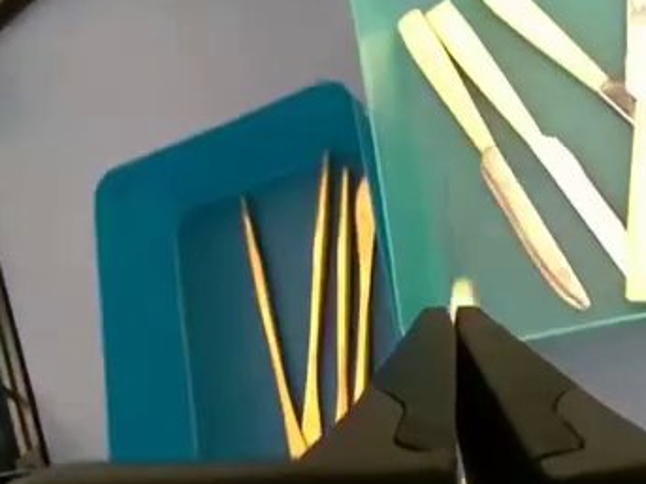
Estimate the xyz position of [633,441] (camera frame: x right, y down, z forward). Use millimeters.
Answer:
(32, 20, 59)

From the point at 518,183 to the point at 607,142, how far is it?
53mm

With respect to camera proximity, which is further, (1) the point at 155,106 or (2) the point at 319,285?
(1) the point at 155,106

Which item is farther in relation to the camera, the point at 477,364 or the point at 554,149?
the point at 554,149

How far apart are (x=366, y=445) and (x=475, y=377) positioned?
0.026 metres

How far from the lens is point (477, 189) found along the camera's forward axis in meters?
0.353

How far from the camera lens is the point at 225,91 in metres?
0.472

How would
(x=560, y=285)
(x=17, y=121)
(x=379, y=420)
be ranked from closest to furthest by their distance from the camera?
(x=379, y=420) → (x=560, y=285) → (x=17, y=121)

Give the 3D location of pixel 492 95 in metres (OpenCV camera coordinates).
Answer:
(0.101, -0.087, 0.355)

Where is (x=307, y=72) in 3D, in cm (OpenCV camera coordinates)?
(-0.9, -12.0, 43.6)

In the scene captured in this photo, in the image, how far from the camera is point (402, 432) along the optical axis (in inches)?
2.50

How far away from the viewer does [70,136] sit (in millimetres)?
550

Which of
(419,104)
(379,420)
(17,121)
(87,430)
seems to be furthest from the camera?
(17,121)

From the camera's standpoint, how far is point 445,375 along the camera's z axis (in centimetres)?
7.7

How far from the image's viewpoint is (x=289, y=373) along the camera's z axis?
0.384 m

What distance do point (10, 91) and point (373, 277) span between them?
43.4 cm

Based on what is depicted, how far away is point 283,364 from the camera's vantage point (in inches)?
15.24

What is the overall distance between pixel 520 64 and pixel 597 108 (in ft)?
0.180

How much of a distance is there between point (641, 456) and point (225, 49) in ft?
1.546

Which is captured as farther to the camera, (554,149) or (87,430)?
(87,430)

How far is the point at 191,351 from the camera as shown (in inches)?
16.67

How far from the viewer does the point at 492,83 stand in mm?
356

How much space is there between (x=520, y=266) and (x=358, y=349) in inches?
4.20
